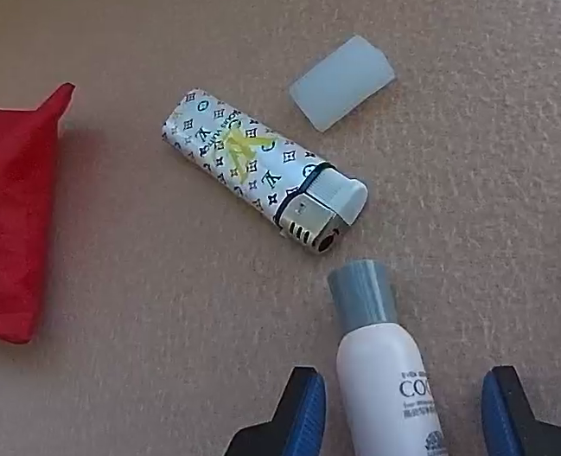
Find the distance between the spot at 364,254 and the camera. Measure in inches.

5.6 inches

Give me the range from the camera to the spot at 485,260. Measure in inches.

5.0 inches

Is the spot at 462,143 nearer to the point the photo was taken from than the spot at 199,190? Reply YES or NO.

YES

The spot at 204,196 vs the spot at 455,236, which is nearer the lens?

The spot at 455,236

The spot at 9,278: less than 10 inches from camera? Reply YES or NO.

YES

